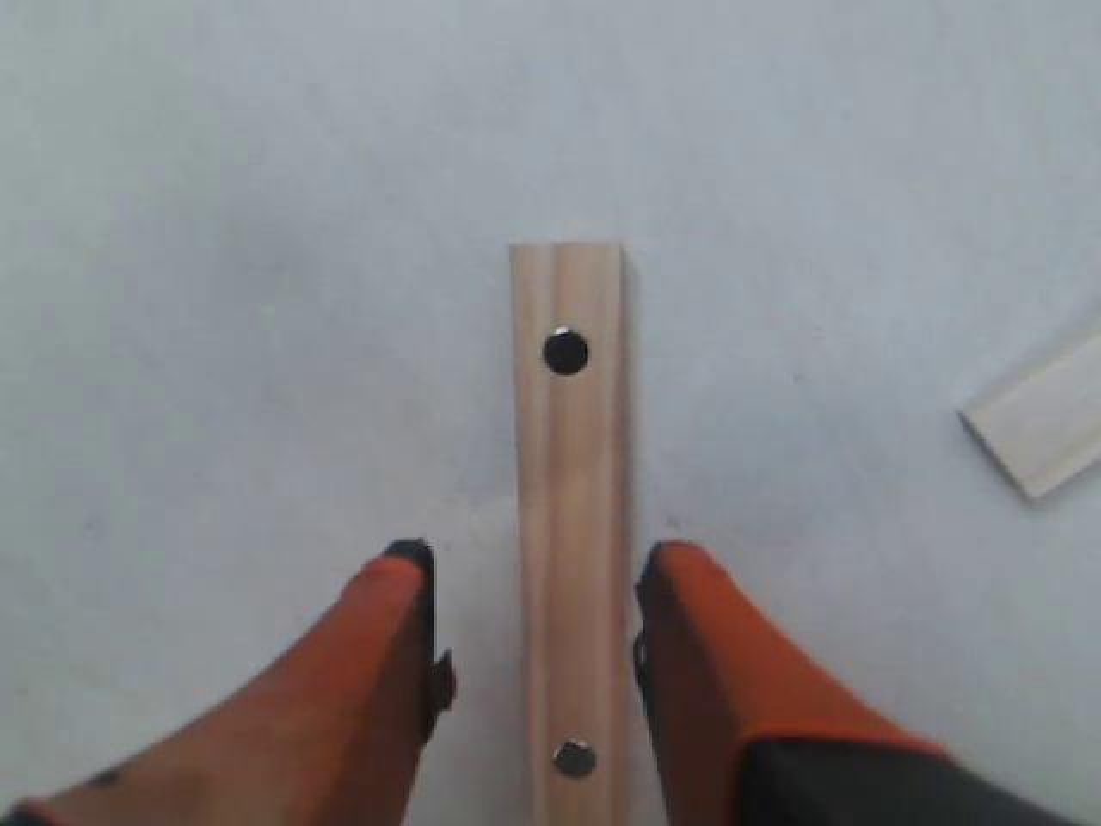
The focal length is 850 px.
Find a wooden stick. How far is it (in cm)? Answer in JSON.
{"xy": [568, 284], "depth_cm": 13.7}
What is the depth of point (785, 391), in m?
0.148
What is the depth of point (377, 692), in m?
0.082
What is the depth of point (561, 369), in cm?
13.8
